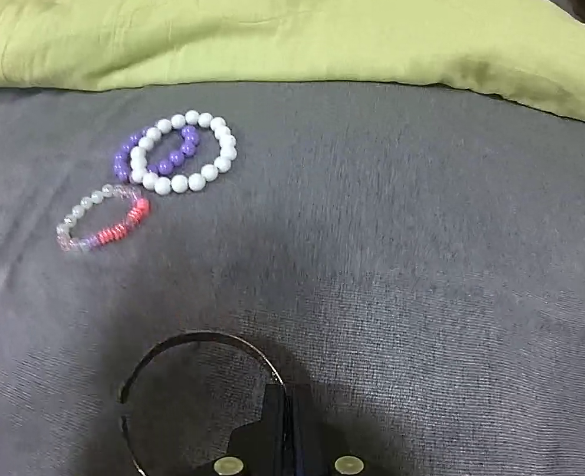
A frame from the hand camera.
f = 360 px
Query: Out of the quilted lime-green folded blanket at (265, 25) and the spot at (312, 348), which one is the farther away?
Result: The quilted lime-green folded blanket at (265, 25).
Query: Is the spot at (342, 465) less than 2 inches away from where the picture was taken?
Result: No.
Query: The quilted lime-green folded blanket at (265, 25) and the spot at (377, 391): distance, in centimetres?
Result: 29.0 centimetres.
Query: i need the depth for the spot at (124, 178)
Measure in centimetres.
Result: 20.3 centimetres.
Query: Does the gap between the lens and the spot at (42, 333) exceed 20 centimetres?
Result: No.
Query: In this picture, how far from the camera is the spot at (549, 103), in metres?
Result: 0.256 metres.
